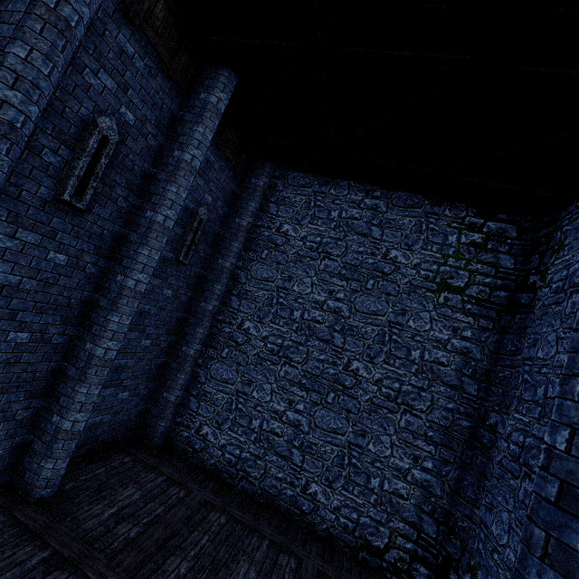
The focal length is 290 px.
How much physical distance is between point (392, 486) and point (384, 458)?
658 millimetres

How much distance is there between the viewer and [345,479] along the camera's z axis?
25.2ft

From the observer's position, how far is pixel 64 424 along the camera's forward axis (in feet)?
18.5

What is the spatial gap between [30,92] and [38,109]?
209mm

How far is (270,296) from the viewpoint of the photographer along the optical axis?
9.24 metres

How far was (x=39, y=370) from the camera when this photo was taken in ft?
18.2

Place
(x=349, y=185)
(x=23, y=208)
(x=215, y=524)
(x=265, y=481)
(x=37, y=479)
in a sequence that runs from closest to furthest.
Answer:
(x=23, y=208), (x=37, y=479), (x=215, y=524), (x=265, y=481), (x=349, y=185)

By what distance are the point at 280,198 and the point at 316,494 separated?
8922mm

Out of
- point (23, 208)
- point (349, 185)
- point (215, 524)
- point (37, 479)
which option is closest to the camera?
point (23, 208)

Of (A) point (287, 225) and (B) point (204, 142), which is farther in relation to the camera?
(A) point (287, 225)

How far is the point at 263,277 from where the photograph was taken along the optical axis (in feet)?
30.9

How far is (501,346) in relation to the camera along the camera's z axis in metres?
7.33

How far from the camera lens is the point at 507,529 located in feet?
17.0

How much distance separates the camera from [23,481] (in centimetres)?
558

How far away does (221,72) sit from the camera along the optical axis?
21.8 feet

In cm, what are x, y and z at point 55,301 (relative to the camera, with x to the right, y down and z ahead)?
(-438, 23, 542)

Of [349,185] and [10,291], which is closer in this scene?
[10,291]

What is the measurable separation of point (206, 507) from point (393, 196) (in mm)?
9939

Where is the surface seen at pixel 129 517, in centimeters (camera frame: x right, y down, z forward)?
(-330, 470, 598)

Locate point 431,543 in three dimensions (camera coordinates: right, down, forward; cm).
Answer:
(340, 606, 691)

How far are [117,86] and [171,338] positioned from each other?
6490 mm

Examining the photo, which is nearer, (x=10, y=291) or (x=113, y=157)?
(x=10, y=291)

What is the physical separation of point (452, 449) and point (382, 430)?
1700 millimetres
